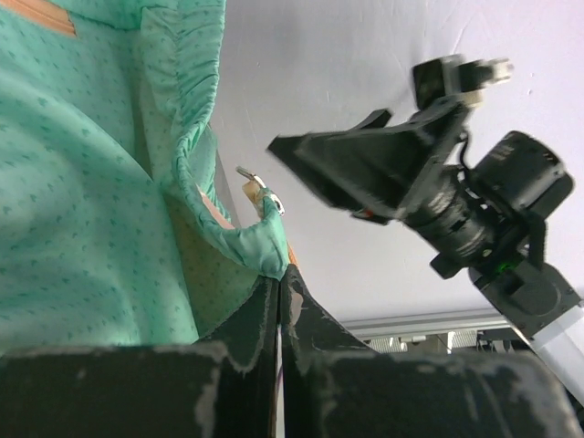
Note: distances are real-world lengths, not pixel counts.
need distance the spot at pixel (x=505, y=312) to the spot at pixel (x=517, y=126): approx. 25.6 cm
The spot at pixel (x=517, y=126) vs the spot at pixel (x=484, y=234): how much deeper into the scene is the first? approx. 14.8 cm
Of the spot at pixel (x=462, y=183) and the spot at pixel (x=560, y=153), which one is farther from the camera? the spot at pixel (x=560, y=153)
